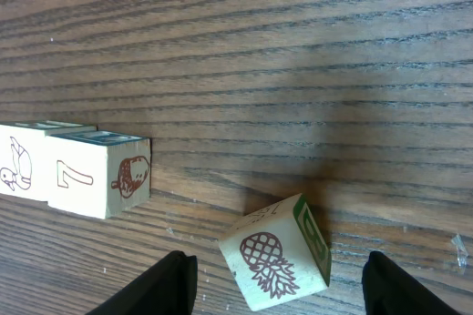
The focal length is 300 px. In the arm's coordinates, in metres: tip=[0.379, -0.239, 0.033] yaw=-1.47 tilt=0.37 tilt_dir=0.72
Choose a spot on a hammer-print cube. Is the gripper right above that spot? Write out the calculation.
Hammer-print cube: pixel (17, 147)
Where the gripper would land: (270, 259)
Offset right in the picture ≈ -0.107 m
Offset up in the picture ≈ 0.035 m
Picture right, in the arm's axes = (cos(yaw), sin(yaw)) = (cos(-1.47), sin(-1.47)) = (0.101, -0.995)
Picture up, in the arm's axes = (-sin(yaw), cos(yaw)) = (0.995, 0.101)
Move = offset right × picture right + offset up × picture up = -0.107 × (0.101, -0.995) + 0.035 × (0.995, 0.101) = (0.024, 0.110) m
Goal = tip + move = (0.379, -0.239) + (0.024, 0.110) = (0.403, -0.129) m
Length of the move = √(0.024² + 0.110²) = 0.113 m
Lined up (within 0.02 m)? 0.113 ≥ 0.02, so no
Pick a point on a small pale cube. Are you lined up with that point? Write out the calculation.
Small pale cube: pixel (100, 158)
Where the gripper would land: (270, 259)
Offset right in the picture ≈ -0.067 m
Offset up in the picture ≈ 0.032 m
Picture right, in the arm's axes = (cos(yaw), sin(yaw)) = (cos(-1.47), sin(-1.47)) = (0.101, -0.995)
Picture up, in the arm's axes = (-sin(yaw), cos(yaw)) = (0.995, 0.101)
Move = offset right × picture right + offset up × picture up = -0.067 × (0.101, -0.995) + 0.032 × (0.995, 0.101) = (0.025, 0.070) m
Goal = tip + move = (0.379, -0.239) + (0.025, 0.070) = (0.404, -0.169) m
Length of the move = √(0.025² + 0.070²) = 0.074 m
Lined up (within 0.02 m)? 0.074 ≥ 0.02, so no
